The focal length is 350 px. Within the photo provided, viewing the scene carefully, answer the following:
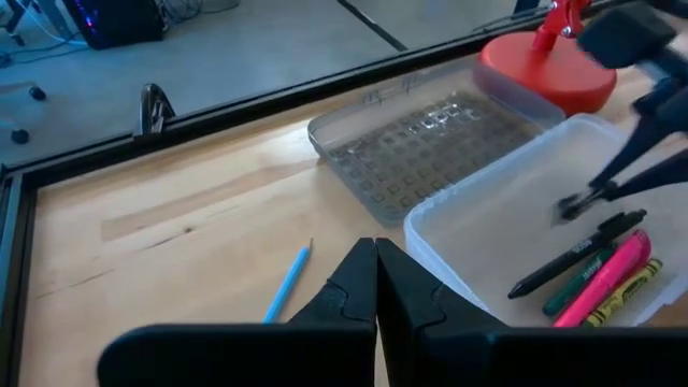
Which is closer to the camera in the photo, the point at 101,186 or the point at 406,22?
the point at 101,186

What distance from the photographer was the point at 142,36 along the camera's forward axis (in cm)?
252.1

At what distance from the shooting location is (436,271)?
21.7cm

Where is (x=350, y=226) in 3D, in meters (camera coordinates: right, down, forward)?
(0.004, 0.024, 0.282)

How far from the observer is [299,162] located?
1.089 feet

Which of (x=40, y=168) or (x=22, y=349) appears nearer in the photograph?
(x=22, y=349)

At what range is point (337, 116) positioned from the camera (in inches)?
13.04

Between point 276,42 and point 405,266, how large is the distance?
8.916ft

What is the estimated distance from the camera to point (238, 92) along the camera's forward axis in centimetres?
207.5

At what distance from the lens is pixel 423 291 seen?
0.070 meters

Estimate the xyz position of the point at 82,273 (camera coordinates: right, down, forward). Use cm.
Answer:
(-19.6, 5.7, 25.5)

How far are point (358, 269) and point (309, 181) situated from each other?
239 mm

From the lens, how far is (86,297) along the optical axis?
0.243 metres

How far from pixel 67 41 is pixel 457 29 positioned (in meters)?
2.863

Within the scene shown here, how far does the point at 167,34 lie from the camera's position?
8.532 feet

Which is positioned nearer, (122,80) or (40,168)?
(40,168)

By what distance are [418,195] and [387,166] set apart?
4.2 cm

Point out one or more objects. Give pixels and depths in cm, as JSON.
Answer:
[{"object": "blue pencil", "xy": [286, 290], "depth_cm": 24.3}]
